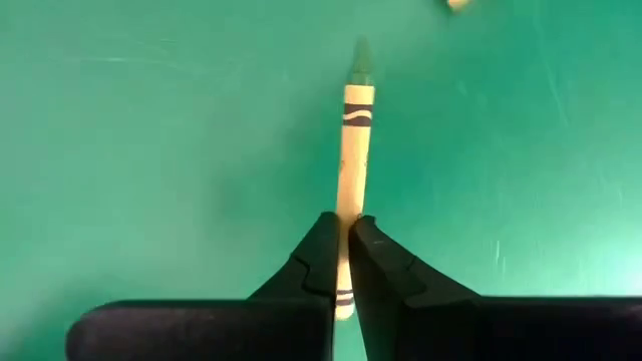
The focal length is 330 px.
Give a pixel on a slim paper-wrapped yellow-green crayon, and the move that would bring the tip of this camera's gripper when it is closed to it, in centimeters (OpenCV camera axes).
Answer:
(353, 150), offset (0.0, -2.7, -1.1)

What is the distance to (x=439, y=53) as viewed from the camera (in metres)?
0.127

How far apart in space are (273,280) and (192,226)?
85 millimetres

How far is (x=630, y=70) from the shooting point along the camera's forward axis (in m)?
0.129

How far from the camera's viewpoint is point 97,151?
5.21 inches

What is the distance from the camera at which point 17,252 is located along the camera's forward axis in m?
0.139

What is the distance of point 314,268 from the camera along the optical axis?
7.0 centimetres

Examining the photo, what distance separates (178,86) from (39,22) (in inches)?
2.23

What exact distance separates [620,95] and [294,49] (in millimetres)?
133

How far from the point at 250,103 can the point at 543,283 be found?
0.149 meters

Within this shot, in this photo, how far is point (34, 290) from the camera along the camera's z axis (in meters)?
0.143

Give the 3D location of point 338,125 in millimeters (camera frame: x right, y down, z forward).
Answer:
(8, -21, 132)

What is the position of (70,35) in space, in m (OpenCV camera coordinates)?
(-0.095, -0.055, 0.125)

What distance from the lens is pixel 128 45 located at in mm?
126

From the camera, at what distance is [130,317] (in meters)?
0.034
